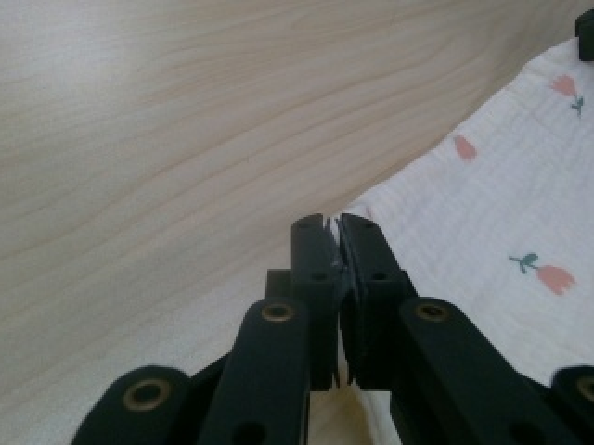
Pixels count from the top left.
Prompt: Camera distance of the spot at pixel (210,340)?
[A] 3.5 centimeters [B] 12.0 centimeters [C] 6.5 centimeters
Response: [B]

Prompt: Give me the direct distance from the spot at pixel (561,162) to the cloth at (529,214).
[A] 3.5 centimeters [B] 5.1 centimeters [C] 2.3 centimeters
Response: [B]

Prompt: camera to the cloth at (529,214) distance pls
[A] 11.6 centimeters [B] 19.1 centimeters
Response: [B]

Prompt: How much distance separates the camera from the spot at pixel (561,162)?
[A] 21.8 centimeters [B] 46.4 centimeters
Response: [A]

Prompt: Let me know the depth of the spot at pixel (455,75).
[A] 120.1 centimeters [B] 41.6 centimeters [C] 70.7 centimeters [D] 24.5 centimeters
Response: [D]

